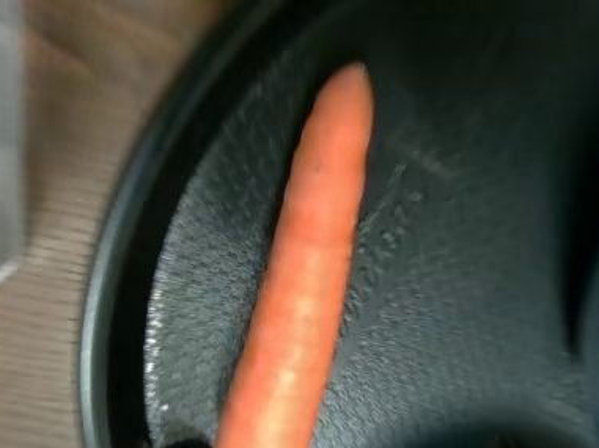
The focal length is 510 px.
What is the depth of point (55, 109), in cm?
15.2
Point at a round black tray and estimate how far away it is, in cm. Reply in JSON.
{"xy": [536, 91], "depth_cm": 15.7}
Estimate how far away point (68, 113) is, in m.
0.153
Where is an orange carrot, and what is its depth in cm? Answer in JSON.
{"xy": [282, 371], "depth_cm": 15.4}
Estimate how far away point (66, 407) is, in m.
0.182
